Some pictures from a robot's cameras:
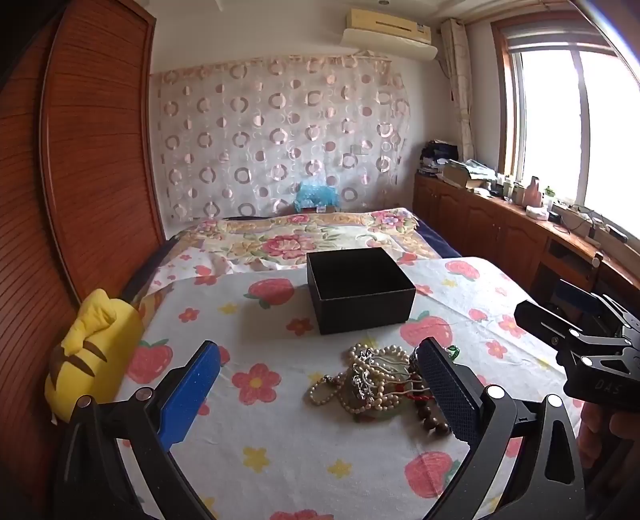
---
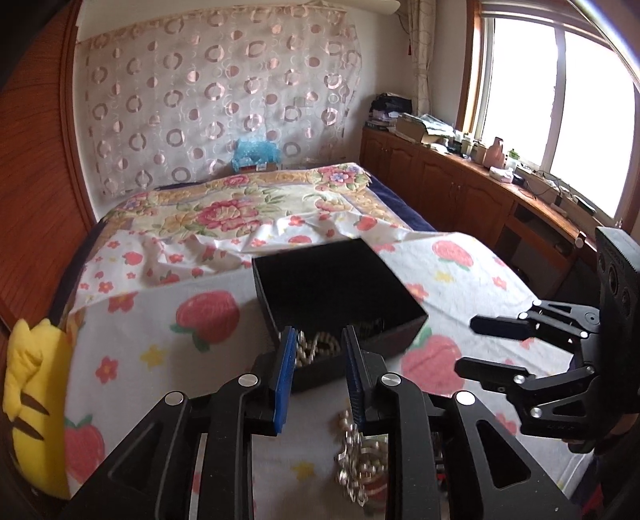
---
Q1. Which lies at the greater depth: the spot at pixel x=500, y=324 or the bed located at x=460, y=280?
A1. The bed located at x=460, y=280

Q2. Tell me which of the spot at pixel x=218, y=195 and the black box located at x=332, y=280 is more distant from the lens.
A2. The spot at pixel x=218, y=195

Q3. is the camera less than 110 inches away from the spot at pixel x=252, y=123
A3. Yes

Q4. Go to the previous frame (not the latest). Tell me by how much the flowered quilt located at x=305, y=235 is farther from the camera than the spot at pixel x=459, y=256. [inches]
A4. 8.7 inches

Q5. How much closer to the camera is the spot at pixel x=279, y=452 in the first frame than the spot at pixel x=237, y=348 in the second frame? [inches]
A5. 1.9 inches

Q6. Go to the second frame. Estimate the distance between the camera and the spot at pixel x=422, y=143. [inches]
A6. 57.0 inches

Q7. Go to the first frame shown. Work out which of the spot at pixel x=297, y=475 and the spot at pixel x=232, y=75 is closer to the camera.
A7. The spot at pixel x=297, y=475

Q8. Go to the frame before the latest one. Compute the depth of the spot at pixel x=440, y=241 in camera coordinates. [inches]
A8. 48.8 inches

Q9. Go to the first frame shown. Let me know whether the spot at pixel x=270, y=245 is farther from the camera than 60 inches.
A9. No

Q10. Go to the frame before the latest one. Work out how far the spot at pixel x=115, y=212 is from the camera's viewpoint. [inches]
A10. 29.1 inches

